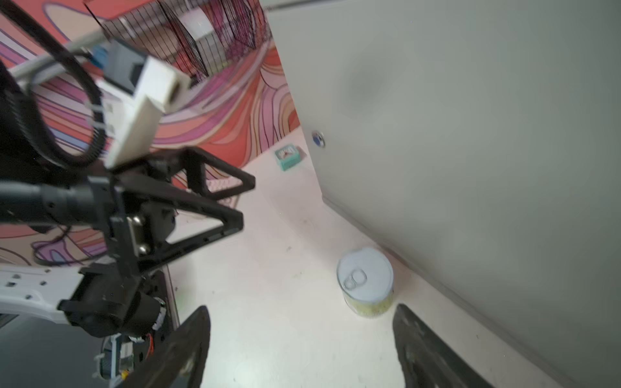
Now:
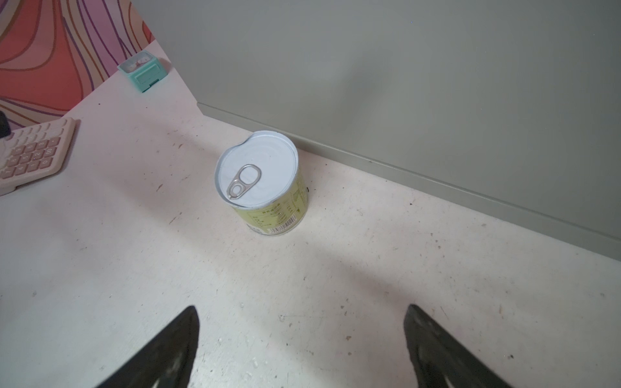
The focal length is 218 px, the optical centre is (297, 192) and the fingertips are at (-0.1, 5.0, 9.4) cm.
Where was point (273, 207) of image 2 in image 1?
[371, 304]
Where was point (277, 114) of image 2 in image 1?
[380, 226]
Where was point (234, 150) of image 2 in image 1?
[350, 254]
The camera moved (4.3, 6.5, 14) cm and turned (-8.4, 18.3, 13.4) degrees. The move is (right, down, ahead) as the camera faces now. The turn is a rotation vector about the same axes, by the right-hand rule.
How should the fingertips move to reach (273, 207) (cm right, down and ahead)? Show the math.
Match in image 1: (371, 304)
Lens distortion: small, but non-square pixels can throw off triangulation
Estimated depth ~ 17.4 cm
Right of the camera = (x - centre x) * depth / focal length = (273 - 297) * 17.4 / 218 = -1.9 cm
Down from the camera = (y - centre y) * depth / focal length = (207 - 192) * 17.4 / 218 = 1.2 cm
Offset = (right, down, depth) - fingertips = (-1.9, 1.2, 17.4) - (-0.1, 5.0, 9.4) = (-1.8, -3.8, 8.0) cm
Would closing now pinch that exact spot? no
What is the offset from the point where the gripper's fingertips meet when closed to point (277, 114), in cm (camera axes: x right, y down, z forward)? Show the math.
Match in image 1: (380, 226)
Lens distortion: small, but non-square pixels can throw off triangulation
Estimated depth ~ 24.0 cm
Right of the camera ~ -2.3 cm
Down from the camera ~ -8.1 cm
Offset = (right, down, depth) - fingertips = (-2.3, -8.1, 24.0) - (-0.1, 5.0, 9.4) = (-2.2, -13.1, 14.6) cm
Would closing now pinch that exact spot? no
